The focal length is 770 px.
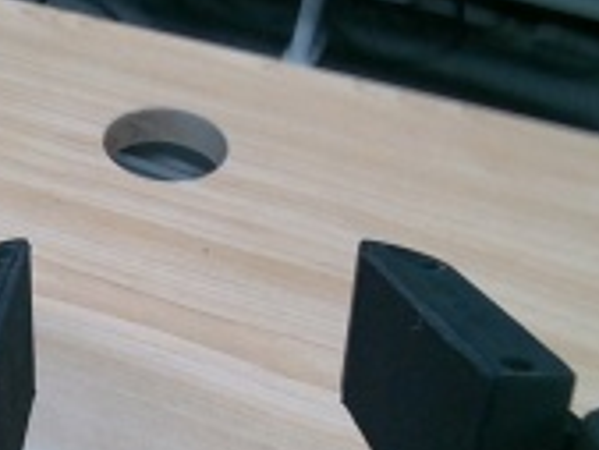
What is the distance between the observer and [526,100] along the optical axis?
1721mm

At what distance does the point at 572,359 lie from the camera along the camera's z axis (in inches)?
10.24

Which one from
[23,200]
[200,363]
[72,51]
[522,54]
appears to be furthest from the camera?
[522,54]

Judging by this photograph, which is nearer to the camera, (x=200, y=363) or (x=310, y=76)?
(x=200, y=363)

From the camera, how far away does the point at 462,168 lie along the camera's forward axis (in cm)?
32.9

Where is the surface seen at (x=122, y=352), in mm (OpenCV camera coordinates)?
(-53, 38, 223)

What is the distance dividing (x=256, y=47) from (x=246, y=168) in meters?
1.43

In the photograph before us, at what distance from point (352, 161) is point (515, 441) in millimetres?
246

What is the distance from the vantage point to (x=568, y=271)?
293mm

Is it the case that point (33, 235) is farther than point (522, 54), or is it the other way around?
point (522, 54)

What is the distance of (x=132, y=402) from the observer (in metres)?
0.21

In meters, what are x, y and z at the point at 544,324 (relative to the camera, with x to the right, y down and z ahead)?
(0.076, 0.033, 0.270)

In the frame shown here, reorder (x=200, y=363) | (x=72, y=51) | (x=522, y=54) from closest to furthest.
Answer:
(x=200, y=363), (x=72, y=51), (x=522, y=54)

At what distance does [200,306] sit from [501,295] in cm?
10.2

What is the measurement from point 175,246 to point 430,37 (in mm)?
1679

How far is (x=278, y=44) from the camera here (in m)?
1.71

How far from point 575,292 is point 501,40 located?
1.71m

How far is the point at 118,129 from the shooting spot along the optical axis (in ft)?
1.01

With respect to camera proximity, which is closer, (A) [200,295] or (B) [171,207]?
(A) [200,295]

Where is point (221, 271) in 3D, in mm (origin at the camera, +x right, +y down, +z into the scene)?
(-27, 15, 258)

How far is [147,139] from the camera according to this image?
0.31 meters

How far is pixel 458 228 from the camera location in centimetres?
30.0
